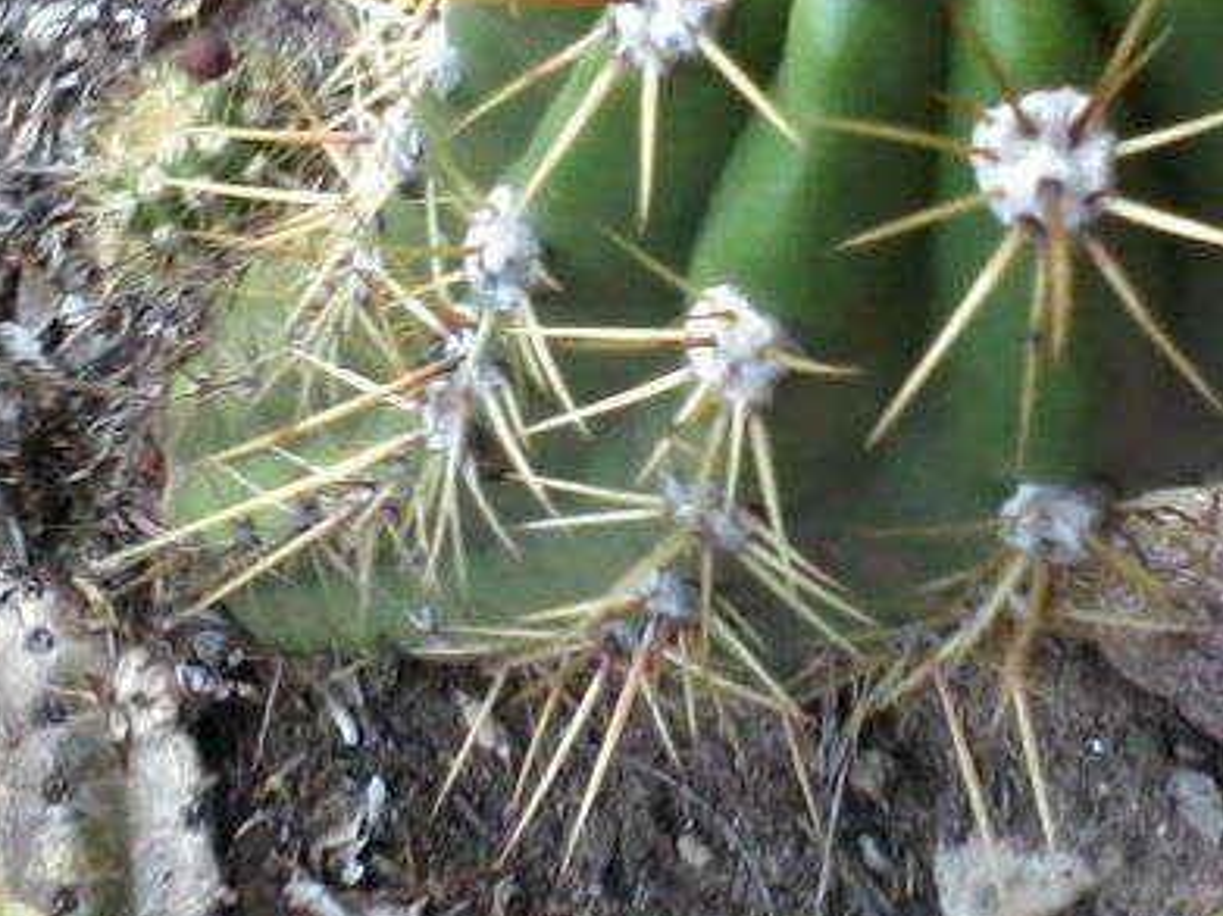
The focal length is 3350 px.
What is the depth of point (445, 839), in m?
0.512
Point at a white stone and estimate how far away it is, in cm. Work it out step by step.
Pixel: (1008, 889)
Edge pixels: (939, 892), (1102, 880)
Apparent size = √((1102 − 939)² + (892 − 880)²) = 163 px
True size ≈ 2.4 cm
Distance from the camera = focal length × true size / apparent size = 3350 × 2.4 / 163 = 49.3 cm
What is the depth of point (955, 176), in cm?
37.1
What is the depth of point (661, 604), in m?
0.423
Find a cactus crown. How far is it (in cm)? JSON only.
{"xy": [849, 79], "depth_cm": 36.7}
